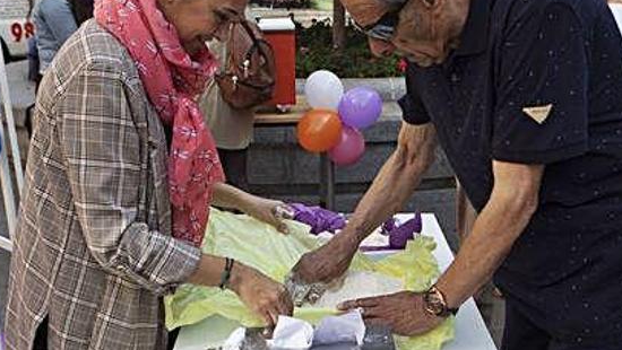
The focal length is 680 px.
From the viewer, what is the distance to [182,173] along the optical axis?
1.31 meters

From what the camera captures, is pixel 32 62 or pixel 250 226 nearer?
pixel 250 226

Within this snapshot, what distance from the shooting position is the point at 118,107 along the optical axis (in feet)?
3.85

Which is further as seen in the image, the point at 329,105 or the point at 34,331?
the point at 329,105

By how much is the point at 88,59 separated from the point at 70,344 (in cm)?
58

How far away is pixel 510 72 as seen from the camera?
1.15 meters

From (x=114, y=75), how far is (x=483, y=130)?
0.67 metres

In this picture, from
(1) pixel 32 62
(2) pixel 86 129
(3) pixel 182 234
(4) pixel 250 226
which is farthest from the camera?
(1) pixel 32 62

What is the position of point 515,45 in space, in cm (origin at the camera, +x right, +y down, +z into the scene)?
(35, -22, 113)

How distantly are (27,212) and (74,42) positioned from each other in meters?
0.37

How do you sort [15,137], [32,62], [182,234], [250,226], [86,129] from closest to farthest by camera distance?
1. [86,129]
2. [182,234]
3. [250,226]
4. [15,137]
5. [32,62]

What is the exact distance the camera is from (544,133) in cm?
114

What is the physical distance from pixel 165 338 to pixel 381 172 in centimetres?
67

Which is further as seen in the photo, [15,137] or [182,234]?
[15,137]

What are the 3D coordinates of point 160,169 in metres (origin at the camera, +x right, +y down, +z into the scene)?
(-0.28, -0.01, 1.27)

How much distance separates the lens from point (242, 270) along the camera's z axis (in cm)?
135

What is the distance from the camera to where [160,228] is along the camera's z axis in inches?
51.6

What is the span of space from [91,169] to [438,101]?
686 millimetres

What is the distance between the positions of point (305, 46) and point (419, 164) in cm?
444

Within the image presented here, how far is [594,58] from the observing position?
1.19 m

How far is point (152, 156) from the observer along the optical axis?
125 cm

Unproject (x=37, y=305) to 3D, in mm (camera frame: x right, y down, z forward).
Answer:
(-542, 259, 1380)

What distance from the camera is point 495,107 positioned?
47.3 inches
